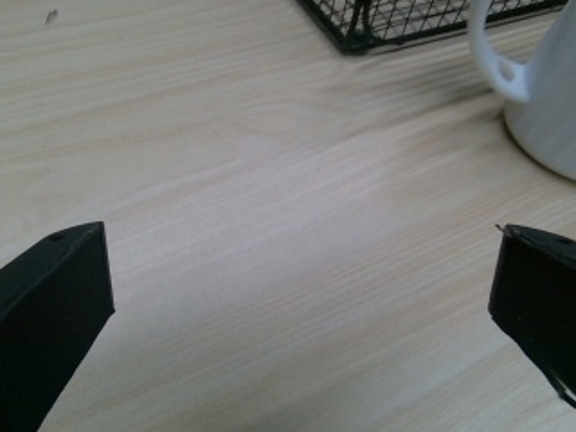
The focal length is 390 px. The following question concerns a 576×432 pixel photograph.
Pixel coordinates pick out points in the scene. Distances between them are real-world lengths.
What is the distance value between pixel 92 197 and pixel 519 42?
0.922 ft

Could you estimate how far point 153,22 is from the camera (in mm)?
240

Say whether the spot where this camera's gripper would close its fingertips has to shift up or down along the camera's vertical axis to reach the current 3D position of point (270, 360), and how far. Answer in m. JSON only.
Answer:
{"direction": "down", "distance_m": 0.043}

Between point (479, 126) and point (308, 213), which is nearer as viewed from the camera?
point (308, 213)

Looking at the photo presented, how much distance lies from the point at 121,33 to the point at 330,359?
0.720ft

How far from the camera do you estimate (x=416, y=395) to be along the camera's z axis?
13.6cm

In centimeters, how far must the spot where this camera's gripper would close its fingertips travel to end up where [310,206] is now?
6.2

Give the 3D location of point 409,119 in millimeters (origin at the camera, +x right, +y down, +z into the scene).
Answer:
(64, -51, 212)

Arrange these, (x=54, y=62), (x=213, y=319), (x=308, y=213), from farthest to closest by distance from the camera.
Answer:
1. (x=54, y=62)
2. (x=308, y=213)
3. (x=213, y=319)

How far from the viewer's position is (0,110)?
18.7 cm

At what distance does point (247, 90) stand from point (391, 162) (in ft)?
0.282

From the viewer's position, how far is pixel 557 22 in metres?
0.180

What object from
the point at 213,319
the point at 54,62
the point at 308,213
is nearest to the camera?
the point at 213,319

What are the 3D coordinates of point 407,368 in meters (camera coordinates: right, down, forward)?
(0.042, 0.054, 0.140)

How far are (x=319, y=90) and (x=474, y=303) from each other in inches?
5.21

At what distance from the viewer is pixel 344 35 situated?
237 millimetres

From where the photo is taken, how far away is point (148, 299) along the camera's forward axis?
0.471 feet

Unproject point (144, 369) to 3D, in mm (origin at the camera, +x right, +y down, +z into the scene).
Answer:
(-49, 53, 130)

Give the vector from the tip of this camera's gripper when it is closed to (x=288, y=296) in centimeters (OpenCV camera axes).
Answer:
(-0.3, 2.3, 3.6)

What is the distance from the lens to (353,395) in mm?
133

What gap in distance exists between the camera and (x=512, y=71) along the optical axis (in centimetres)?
19.4

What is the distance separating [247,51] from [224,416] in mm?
195

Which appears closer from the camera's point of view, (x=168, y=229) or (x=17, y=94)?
(x=168, y=229)

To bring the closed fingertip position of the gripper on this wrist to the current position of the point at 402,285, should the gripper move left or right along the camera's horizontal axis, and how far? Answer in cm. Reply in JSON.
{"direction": "right", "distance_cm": 4.2}

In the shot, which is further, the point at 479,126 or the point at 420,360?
the point at 479,126

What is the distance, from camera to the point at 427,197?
18.4 cm

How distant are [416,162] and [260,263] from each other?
0.095m
